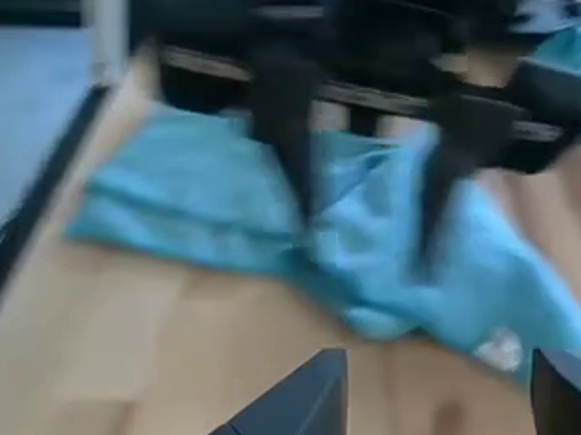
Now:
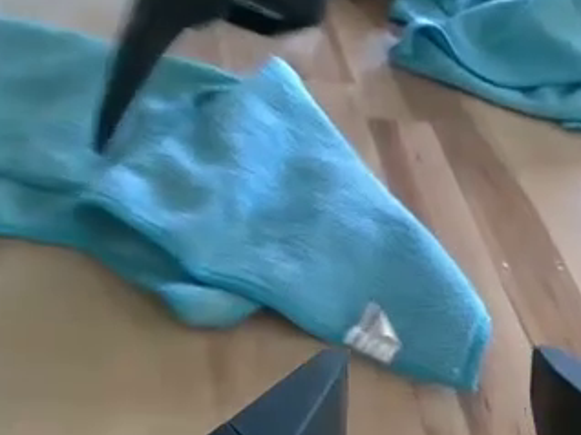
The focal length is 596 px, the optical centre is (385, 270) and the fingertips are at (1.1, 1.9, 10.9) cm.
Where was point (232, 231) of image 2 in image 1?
[394, 268]
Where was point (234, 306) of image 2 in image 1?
[396, 325]
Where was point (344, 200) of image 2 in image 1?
[478, 242]
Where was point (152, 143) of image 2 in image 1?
[338, 201]
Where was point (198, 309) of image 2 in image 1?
[371, 327]
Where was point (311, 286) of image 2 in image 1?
[451, 310]
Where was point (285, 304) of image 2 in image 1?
[432, 324]
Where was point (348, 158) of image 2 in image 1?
[484, 207]
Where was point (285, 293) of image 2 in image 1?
[432, 316]
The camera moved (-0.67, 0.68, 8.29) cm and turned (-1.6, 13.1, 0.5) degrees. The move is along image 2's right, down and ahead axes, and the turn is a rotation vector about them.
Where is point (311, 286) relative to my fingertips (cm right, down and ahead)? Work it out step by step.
In image 1: (451, 310)
Lens distortion: small
With the camera's turn undone = (451, 310) rotated by (1.6, -13.1, -0.5) degrees = (314, 293)
Disparity in y = 293 − 286 = 7 px, too small to triangulate
Depth ≈ 26.0 cm
Right of the camera = (x − centre x) × depth ÷ focal length = (311 − 385) × 26.0 ÷ 596 = -3.2 cm
Down from the camera = (y − centre y) × depth ÷ focal length = (286 − 270) × 26.0 ÷ 596 = 0.7 cm
Offset = (right, down, depth) − fingertips = (-3.2, 0.7, 26.0) − (1.1, 1.9, 10.9) = (-4.3, -1.2, 15.1) cm
Between the fingers? no
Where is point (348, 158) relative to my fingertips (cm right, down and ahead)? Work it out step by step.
In image 1: (484, 207)
Lens distortion: small
With the camera's turn undone = (484, 207) rotated by (1.6, -13.1, -0.5) degrees = (346, 191)
Disparity in y = 191 − 158 = 33 px
Pixels from centre = 191 − 270 = -79 px
Depth = (focal length × move down − pixels from centre × move ahead) ÷ disparity = (596 × 0.68 − (-79) × 8.29) ÷ 33 = (405.28 − (-654.91)) ÷ 33 = 1060.19 ÷ 33 = 32.1 cm
Right of the camera = (x − centre x) × depth ÷ focal length = (348 − 385) × 32.1 ÷ 596 = -2.0 cm
Down from the camera = (y − centre y) × depth ÷ focal length = (158 − 270) × 32.1 ÷ 596 = -6.0 cm
Offset = (right, down, depth) − fingertips = (-2.0, -6.0, 32.1) − (1.1, 1.9, 10.9) = (-3.1, -7.9, 21.2) cm
Between the fingers? no
